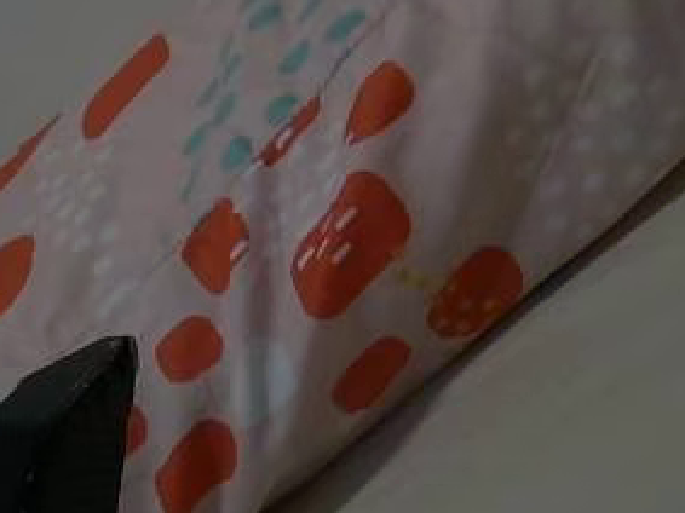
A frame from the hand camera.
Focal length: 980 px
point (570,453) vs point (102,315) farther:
point (102,315)
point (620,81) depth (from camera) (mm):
297
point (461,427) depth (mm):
313
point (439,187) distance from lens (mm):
303
